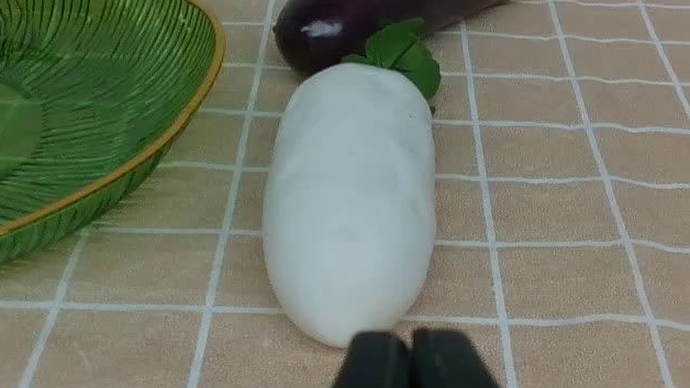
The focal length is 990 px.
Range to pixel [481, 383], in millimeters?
99 mm or so.
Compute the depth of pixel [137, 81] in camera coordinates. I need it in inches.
Close to 16.3 in.
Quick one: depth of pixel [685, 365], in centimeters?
Its depth is about 31.5 cm.
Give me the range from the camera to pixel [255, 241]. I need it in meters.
It's about 0.356 m away.
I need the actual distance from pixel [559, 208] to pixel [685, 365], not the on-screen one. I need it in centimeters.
Around 8.2 cm.
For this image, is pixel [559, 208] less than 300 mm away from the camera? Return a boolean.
False
